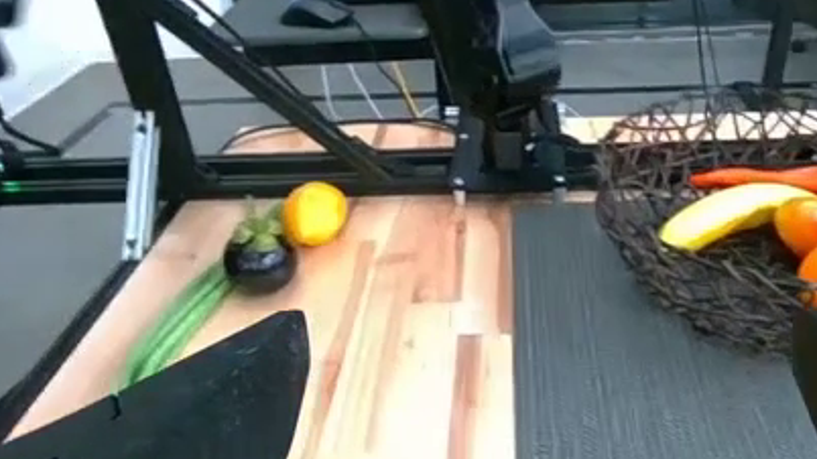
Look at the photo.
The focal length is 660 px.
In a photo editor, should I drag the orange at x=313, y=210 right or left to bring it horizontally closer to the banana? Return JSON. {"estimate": "right"}
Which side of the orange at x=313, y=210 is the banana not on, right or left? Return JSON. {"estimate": "left"}
